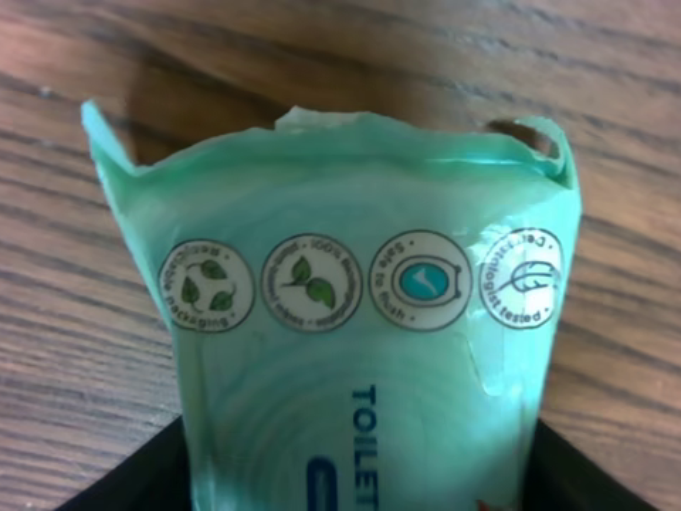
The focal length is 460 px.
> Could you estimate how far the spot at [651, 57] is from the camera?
Roughly 7.6 centimeters.
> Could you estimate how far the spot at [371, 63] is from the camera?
Roughly 7.8 centimeters.
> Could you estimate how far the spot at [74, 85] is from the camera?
Roughly 8.1 centimeters.
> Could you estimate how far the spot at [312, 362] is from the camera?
Roughly 6.5 centimeters.
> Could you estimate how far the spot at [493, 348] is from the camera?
Roughly 6.4 centimeters.
